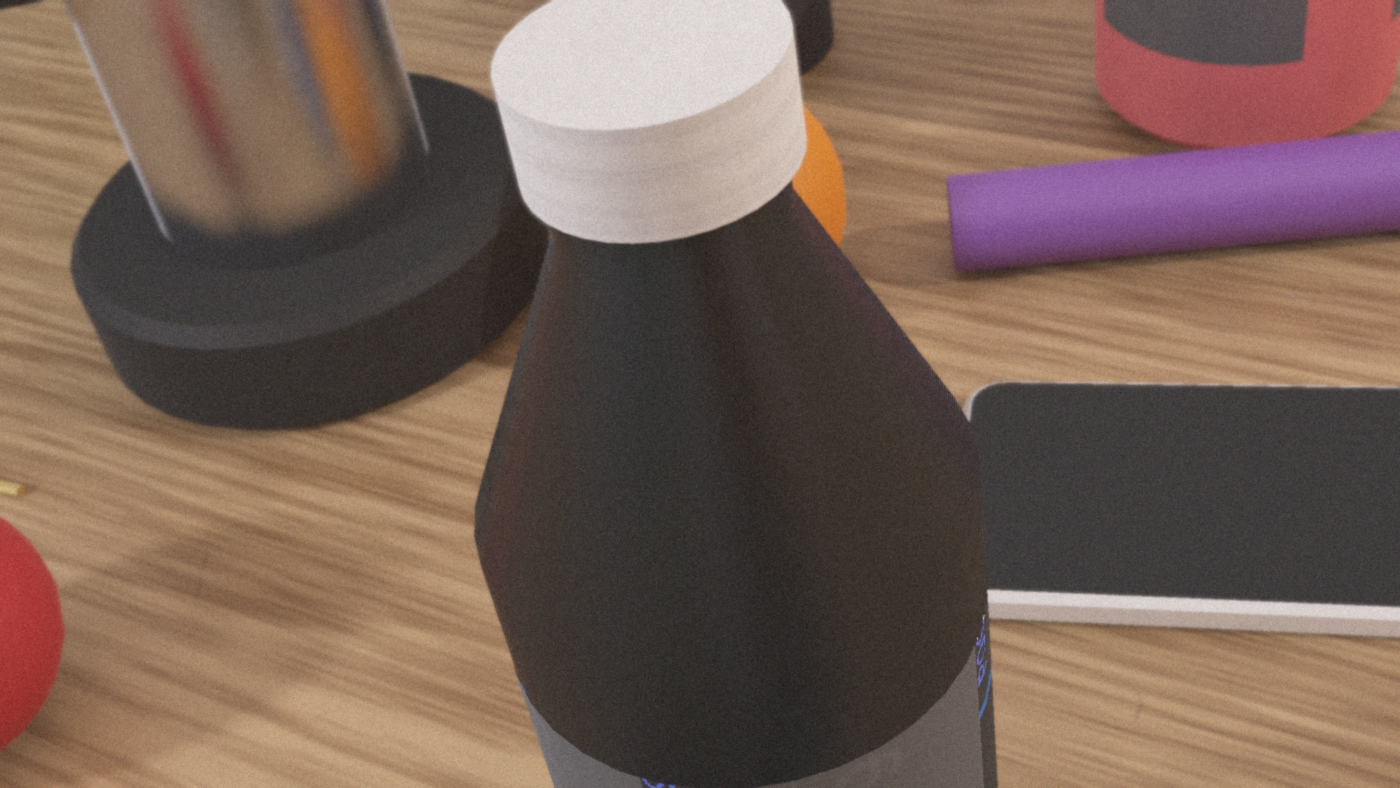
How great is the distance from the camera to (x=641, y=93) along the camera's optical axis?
162mm

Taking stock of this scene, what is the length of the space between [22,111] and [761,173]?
499 mm

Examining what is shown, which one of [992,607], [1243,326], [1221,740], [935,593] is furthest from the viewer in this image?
[1243,326]

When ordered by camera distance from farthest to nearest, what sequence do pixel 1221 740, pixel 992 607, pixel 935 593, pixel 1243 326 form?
pixel 1243 326, pixel 992 607, pixel 1221 740, pixel 935 593

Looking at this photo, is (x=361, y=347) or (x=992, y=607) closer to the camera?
(x=992, y=607)

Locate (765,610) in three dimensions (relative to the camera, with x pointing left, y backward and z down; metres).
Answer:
(-0.007, -0.183, 0.023)

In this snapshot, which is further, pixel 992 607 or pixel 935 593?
pixel 992 607

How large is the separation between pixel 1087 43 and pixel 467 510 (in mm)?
250

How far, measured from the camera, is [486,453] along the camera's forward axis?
0.427 m

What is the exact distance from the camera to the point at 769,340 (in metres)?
0.176

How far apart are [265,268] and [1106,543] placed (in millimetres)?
220

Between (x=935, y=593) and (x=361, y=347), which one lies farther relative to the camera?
(x=361, y=347)

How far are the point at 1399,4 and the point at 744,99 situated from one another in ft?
1.165

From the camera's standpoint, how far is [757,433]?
6.99 inches

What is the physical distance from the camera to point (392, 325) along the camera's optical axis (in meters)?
0.428

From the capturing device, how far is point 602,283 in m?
0.175

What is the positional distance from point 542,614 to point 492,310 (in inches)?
10.41

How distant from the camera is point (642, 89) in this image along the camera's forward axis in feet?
0.533

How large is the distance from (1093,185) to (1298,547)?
117mm

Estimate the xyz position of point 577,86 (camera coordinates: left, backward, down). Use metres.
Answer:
(0.012, -0.165, -0.029)

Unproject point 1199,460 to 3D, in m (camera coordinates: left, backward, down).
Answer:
(-0.110, -0.378, 0.015)

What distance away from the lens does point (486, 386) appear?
44.6 cm

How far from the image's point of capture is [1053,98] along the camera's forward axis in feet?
1.668
